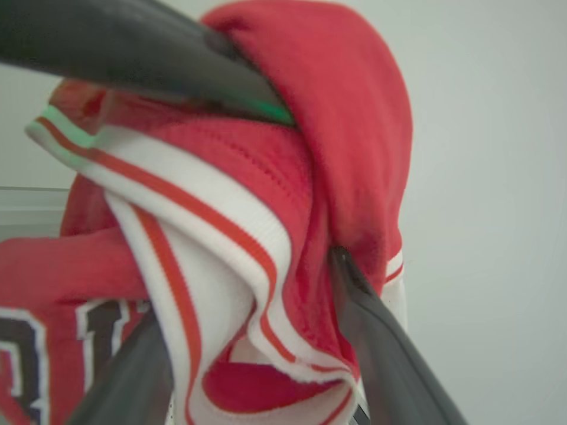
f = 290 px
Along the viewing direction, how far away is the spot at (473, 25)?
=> 0.558 metres.
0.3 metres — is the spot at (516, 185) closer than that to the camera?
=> No.
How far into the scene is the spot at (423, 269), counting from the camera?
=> Its depth is about 0.604 metres.
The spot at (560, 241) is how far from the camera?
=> Depth: 0.445 metres.
